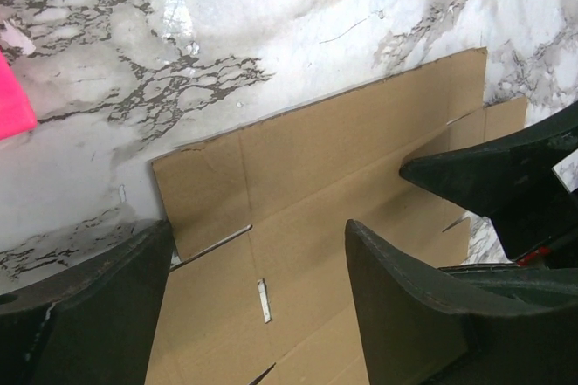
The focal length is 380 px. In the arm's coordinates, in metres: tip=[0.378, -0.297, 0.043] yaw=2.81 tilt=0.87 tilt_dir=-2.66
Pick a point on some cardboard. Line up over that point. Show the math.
Cardboard: pixel (296, 173)
Where the gripper would land: (223, 210)
Gap right in the image ~ 0.042 m
Gap up in the image ~ 0.009 m
Image right, in the arm's axes = (cos(yaw), sin(yaw)) = (cos(2.81), sin(2.81)) = (-0.946, 0.326)
Image up, in the arm's axes = (-sin(yaw), cos(yaw)) = (-0.326, -0.946)
Move = gap right * image right + gap up * image up = 0.042 * (-0.946, 0.326) + 0.009 * (-0.326, -0.946) = (-0.043, 0.005) m
Target = tip + move = (0.378, -0.297) + (-0.043, 0.005) = (0.335, -0.292) m
Distance to move = sqrt((-0.043)**2 + 0.005**2) = 0.043 m
Lined up before moving (within 0.02 m)? 0.043 >= 0.02, so no
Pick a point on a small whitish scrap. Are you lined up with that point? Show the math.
Small whitish scrap: pixel (14, 37)
Where the gripper would land: (223, 210)
Gap right in the image ~ -0.068 m
Gap up in the image ~ 0.068 m
Image right, in the arm's axes = (cos(yaw), sin(yaw)) = (cos(2.81), sin(2.81)) = (-0.946, 0.326)
Image up, in the arm's axes = (-sin(yaw), cos(yaw)) = (-0.326, -0.946)
Move = gap right * image right + gap up * image up = -0.068 * (-0.946, 0.326) + 0.068 * (-0.326, -0.946) = (0.042, -0.086) m
Target = tip + move = (0.378, -0.297) + (0.042, -0.086) = (0.420, -0.383) m
Distance to move = sqrt(0.042**2 + (-0.086)**2) = 0.096 m
Lined up (within 0.02 m)? 0.096 >= 0.02, so no
